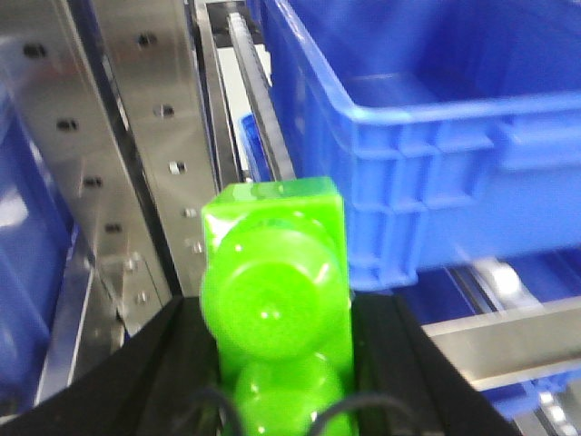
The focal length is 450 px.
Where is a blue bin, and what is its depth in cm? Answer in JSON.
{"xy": [435, 145], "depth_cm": 30.4}
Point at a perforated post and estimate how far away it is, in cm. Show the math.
Location: (136, 118)
Endpoints: (137, 150), (206, 129)
Size in the image = √((206 - 137)² + (150 - 129)²) = 72 px
Actual size ≈ 5.1 cm
Depth = focal length · actual size / size in the image = 450 · 5.1 / 72 = 31.9 cm
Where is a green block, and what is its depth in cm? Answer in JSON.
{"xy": [271, 290], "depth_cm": 8.2}
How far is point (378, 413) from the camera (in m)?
0.074
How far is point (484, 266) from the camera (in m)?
0.407
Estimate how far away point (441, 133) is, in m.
0.298
